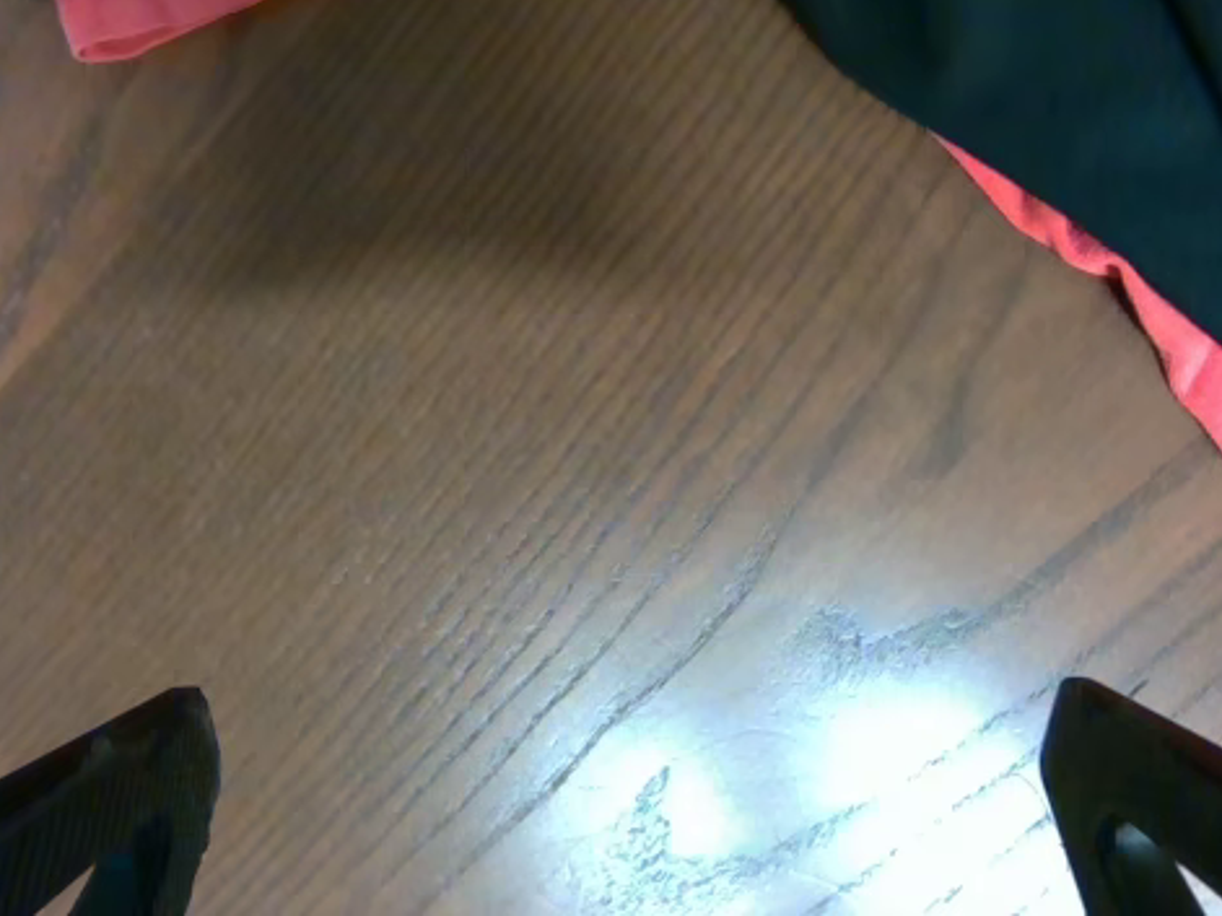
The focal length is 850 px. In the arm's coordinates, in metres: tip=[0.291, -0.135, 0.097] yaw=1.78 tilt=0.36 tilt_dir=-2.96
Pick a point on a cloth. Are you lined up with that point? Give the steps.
Cloth: pixel (1220, 115)
Spot straight below the gripper: (619, 560)
Offset right in the image ≈ 0.130 m
Offset up in the image ≈ 0.101 m
Image right, in the arm's axes = (cos(yaw), sin(yaw)) = (cos(1.78), sin(1.78)) = (-0.208, 0.978)
Image up, in the arm's axes = (-sin(yaw), cos(yaw)) = (-0.978, -0.208)
Move = offset right × image right + offset up × image up = 0.130 × (-0.208, 0.978) + 0.101 × (-0.978, -0.208) = (-0.126, 0.106) m
New position = tip + move = (0.291, -0.135) + (-0.126, 0.106) = (0.165, -0.029) m
Length of the move = √((-0.126)² + 0.106²) = 0.165 m
Lined up (within 0.02 m)? 0.165 ≥ 0.02, so no
